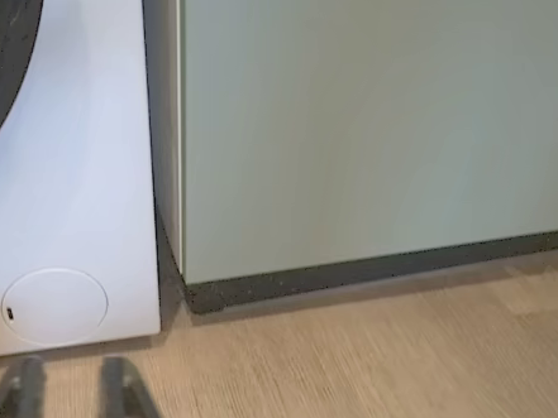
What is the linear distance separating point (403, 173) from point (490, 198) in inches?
4.63

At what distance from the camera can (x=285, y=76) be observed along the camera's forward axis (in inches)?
22.99

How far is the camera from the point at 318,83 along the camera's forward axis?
59.9 cm

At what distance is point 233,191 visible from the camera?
0.63m

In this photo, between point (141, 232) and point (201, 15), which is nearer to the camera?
point (201, 15)

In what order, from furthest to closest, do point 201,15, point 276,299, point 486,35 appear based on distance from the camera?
1. point 276,299
2. point 486,35
3. point 201,15

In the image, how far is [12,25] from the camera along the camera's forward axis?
41.5 cm

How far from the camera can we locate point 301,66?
0.58 m

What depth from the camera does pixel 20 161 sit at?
513 millimetres

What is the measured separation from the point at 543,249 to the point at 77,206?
0.56 m

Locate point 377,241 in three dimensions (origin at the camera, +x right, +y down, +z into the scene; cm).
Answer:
(9.9, 3.7, 73.9)

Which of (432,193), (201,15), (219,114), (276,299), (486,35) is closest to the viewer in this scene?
(201,15)

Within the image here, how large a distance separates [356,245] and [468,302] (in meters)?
0.18

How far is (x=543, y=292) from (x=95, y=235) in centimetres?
53.8

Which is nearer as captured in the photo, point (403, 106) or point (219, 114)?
point (219, 114)

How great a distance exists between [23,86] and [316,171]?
29.9cm

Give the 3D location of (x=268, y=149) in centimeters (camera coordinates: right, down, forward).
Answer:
(-1.1, -5.5, 62.1)

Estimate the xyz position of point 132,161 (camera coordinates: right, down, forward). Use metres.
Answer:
(-0.127, -0.045, 0.557)

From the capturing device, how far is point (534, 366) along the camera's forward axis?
0.75 metres

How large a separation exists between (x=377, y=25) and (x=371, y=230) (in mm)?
223

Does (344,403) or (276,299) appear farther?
(276,299)

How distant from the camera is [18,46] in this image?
0.42m

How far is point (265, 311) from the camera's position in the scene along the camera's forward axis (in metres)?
0.78
